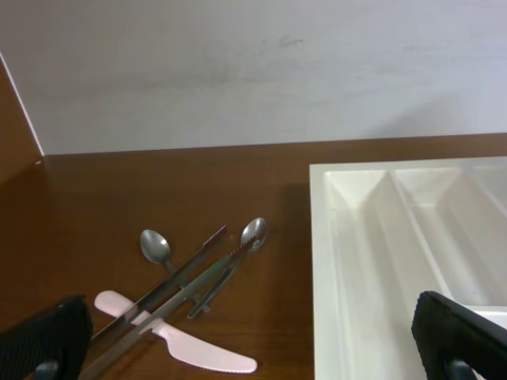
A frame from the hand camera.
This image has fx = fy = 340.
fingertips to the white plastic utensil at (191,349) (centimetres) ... 21
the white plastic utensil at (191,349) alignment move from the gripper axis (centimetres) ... 5 left, then 16 down
